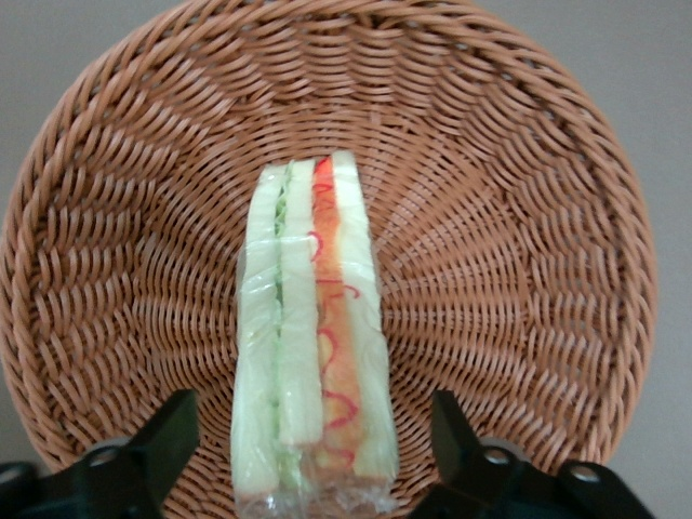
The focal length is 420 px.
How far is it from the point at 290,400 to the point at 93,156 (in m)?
0.145

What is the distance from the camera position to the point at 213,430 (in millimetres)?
235

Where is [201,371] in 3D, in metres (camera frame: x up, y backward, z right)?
(-0.058, -0.230, -0.081)

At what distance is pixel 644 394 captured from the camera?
24.6 centimetres

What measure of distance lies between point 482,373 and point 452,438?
12.2 cm

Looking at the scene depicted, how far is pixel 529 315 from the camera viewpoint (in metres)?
0.227

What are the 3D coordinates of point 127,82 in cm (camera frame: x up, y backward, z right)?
(7.5, -17.2, -9.1)

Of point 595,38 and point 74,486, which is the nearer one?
point 74,486

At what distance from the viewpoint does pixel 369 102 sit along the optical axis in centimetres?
21.1

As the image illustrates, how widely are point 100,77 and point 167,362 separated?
14.5 centimetres

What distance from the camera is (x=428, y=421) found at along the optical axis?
0.238 m

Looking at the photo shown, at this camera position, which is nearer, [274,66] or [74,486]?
[74,486]

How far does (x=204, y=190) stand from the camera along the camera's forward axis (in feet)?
0.724

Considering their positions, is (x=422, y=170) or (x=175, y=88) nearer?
(x=175, y=88)

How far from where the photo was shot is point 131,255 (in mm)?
224

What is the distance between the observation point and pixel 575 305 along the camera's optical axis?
8.13 inches

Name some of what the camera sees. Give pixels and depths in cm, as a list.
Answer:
- basket [519,216]: 21.8 cm
- sandwich [315,346]: 13.1 cm

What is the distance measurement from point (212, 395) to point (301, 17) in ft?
0.632
